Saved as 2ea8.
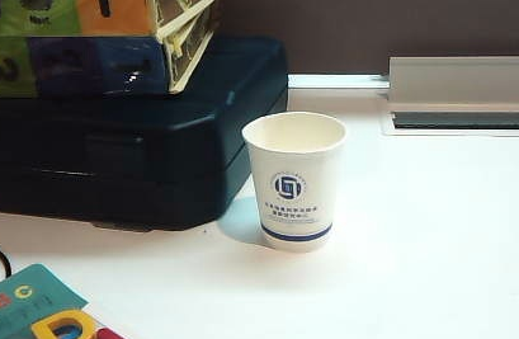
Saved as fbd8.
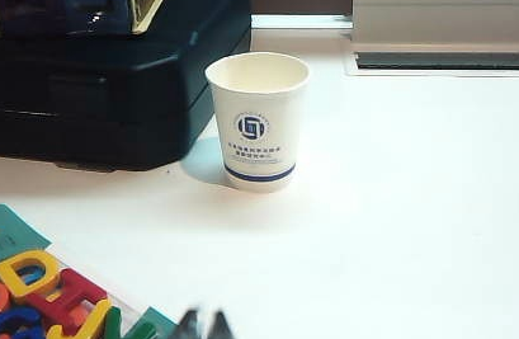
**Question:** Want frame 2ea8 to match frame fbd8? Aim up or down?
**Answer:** down

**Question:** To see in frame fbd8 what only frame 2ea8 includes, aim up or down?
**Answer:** up

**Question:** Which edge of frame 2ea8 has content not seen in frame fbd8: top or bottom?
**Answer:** top

